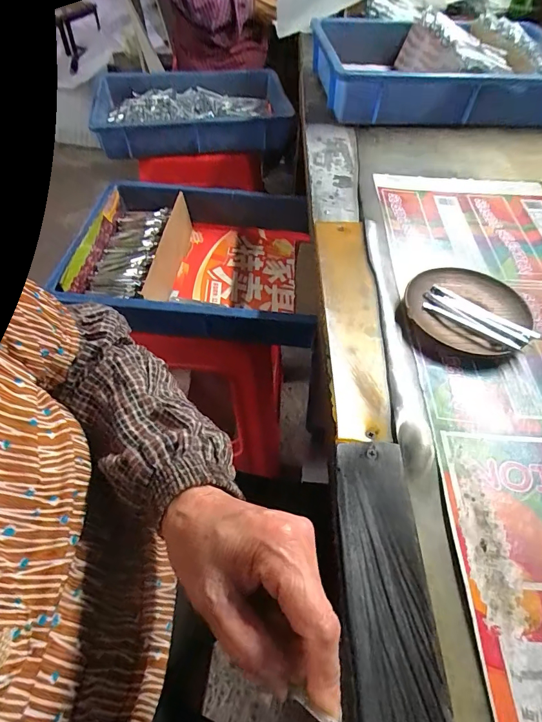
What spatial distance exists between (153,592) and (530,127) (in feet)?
2.74

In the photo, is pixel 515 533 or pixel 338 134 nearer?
pixel 515 533

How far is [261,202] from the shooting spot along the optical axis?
0.70m

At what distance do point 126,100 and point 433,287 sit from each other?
3.174 feet

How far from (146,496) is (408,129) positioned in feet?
2.24

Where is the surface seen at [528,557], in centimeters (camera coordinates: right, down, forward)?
(17.0, 13.0, 27.0)

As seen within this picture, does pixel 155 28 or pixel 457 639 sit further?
pixel 155 28

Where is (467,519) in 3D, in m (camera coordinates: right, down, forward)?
(0.136, 0.110, 0.282)

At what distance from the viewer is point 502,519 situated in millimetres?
284

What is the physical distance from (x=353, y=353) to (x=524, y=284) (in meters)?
0.22

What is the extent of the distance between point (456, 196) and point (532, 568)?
0.44 m

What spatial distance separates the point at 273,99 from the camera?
1.05 metres

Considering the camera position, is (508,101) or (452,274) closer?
(452,274)

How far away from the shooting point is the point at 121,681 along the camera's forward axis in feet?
0.92

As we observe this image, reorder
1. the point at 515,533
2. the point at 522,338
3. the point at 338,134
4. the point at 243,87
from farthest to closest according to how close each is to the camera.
1. the point at 243,87
2. the point at 338,134
3. the point at 522,338
4. the point at 515,533

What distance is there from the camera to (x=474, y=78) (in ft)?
1.93

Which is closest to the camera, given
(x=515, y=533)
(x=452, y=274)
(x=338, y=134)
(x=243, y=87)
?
(x=515, y=533)

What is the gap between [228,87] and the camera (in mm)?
1101

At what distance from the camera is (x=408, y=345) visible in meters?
0.38

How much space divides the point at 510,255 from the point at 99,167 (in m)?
1.81

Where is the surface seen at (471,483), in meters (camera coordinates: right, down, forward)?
(0.147, 0.089, 0.298)

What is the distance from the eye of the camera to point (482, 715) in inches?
8.78

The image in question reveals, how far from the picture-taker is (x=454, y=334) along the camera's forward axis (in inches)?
14.88
